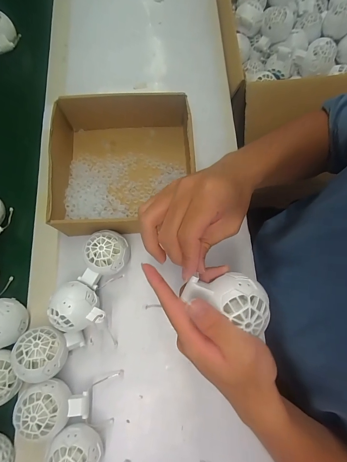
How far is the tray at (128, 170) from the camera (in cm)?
39.8
